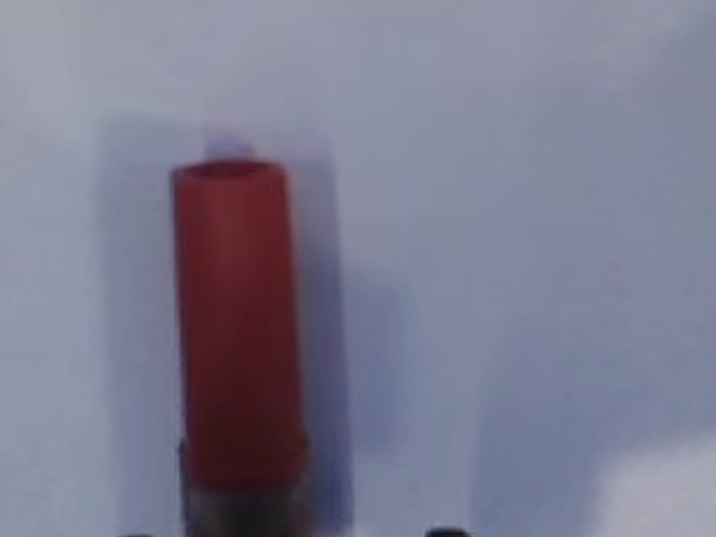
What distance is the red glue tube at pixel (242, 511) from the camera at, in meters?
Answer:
approximately 0.117 m
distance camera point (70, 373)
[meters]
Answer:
approximately 0.129 m
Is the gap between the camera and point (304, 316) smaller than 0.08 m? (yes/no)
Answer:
no
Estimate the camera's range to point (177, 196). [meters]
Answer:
approximately 0.113 m
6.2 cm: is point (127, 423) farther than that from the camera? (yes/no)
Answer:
yes
